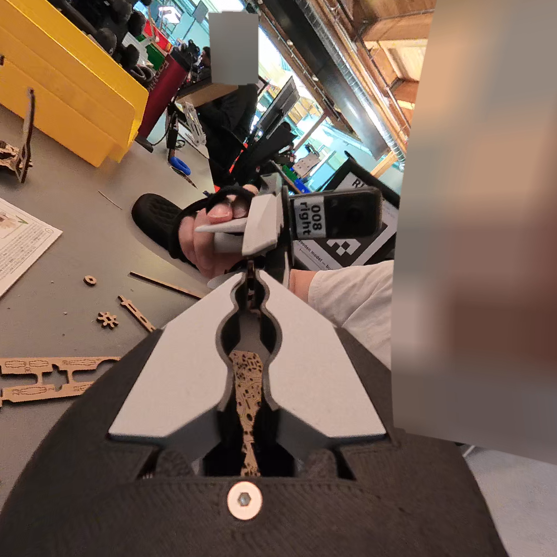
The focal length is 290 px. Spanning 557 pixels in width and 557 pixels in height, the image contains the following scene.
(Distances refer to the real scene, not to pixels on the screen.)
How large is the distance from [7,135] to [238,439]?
1.314 feet

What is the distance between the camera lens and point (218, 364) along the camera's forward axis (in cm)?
7.9

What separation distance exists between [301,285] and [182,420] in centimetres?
43.8

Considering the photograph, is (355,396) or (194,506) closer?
(194,506)

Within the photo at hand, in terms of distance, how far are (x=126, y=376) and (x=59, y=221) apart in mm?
275

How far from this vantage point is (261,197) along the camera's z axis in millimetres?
192

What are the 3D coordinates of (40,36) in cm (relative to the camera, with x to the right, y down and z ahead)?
(-25.6, -25.8, 30.8)

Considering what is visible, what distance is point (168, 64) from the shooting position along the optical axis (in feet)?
2.434

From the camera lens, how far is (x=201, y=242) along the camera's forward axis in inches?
9.35

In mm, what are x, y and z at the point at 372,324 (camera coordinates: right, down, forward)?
(125, 65, 402)

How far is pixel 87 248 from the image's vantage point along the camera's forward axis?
0.884 ft

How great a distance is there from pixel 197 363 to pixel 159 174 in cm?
60.2

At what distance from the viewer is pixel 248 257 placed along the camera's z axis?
0.489 feet

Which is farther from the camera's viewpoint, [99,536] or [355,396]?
[355,396]

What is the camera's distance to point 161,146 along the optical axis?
0.865m

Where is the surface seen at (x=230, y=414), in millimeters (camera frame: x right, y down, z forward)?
(-13, 37, 75)

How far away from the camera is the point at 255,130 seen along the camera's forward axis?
1915 millimetres

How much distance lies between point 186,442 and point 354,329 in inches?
14.90

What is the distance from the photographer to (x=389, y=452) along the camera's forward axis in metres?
0.061

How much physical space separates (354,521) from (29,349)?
207 mm
